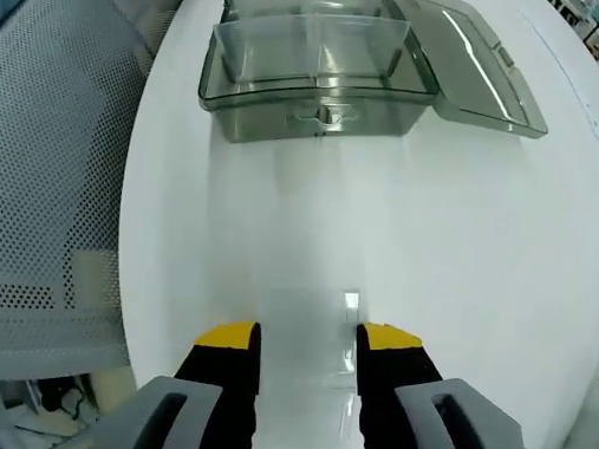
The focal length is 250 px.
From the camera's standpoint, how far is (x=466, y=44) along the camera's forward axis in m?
0.128

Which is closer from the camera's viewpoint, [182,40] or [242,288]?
[242,288]

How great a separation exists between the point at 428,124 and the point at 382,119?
0.165ft

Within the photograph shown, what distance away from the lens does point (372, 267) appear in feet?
0.418

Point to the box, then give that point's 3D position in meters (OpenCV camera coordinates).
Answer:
(308, 72), at (0.006, -0.103, 0.147)

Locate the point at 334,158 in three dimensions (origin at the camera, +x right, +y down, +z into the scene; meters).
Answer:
(0.020, -0.037, 0.138)

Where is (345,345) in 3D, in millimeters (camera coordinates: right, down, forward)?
(24, 65, 121)

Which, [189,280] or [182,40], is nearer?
[189,280]

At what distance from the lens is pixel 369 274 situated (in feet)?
0.416

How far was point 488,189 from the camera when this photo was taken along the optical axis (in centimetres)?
13.3

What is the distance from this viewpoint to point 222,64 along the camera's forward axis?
121 millimetres

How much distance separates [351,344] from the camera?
12.1cm

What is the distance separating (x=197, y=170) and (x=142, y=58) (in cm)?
20.1

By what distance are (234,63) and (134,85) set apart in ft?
0.527

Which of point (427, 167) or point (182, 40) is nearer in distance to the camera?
point (427, 167)

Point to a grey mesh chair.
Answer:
[37,160]

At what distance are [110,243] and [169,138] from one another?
0.093m

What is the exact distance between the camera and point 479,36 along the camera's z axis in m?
0.130

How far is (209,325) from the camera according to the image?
12.4 centimetres
